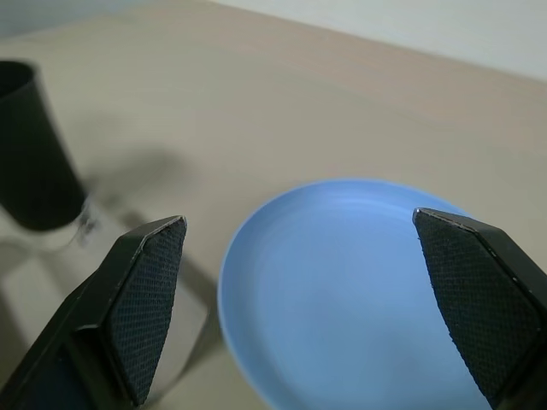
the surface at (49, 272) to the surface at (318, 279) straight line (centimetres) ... 19.5
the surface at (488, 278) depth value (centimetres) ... 6.9
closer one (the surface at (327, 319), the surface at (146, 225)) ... surface at (146, 225)
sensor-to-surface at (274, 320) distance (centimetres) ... 21.2
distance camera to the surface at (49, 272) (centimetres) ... 24.5
